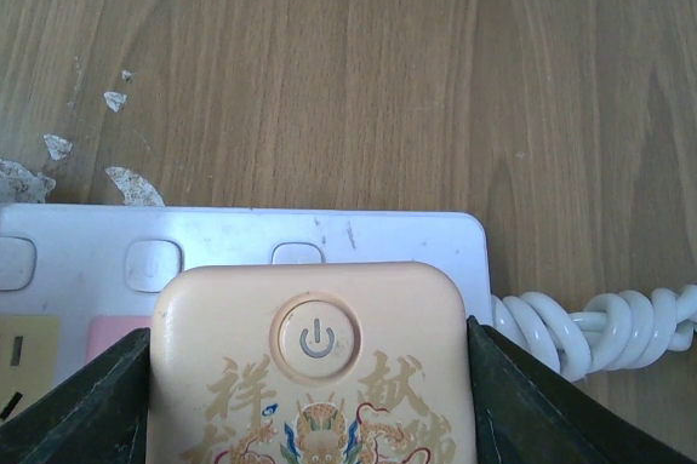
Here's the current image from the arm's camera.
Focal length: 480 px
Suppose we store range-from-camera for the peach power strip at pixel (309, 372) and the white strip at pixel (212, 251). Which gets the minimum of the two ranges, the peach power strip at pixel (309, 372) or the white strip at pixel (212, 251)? The peach power strip.
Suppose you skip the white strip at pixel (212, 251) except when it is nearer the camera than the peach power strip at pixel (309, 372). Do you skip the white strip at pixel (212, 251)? Yes.
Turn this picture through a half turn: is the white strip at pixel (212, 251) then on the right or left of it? Right.
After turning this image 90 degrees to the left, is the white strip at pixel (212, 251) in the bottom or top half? Bottom.
